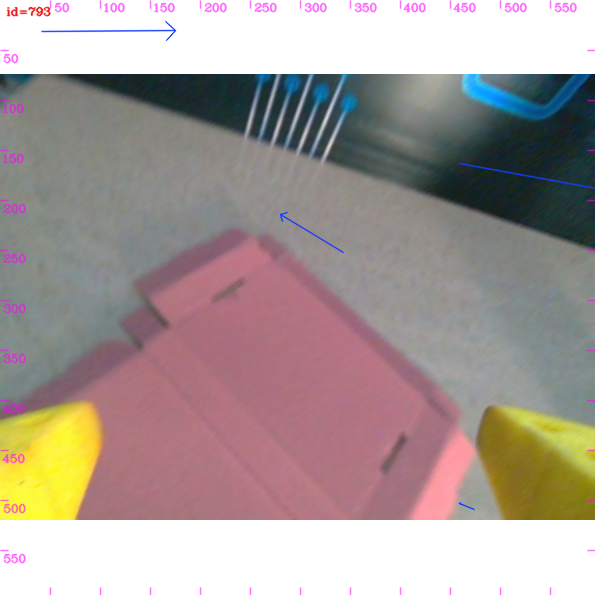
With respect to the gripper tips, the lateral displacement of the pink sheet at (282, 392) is 0.004 meters to the left.
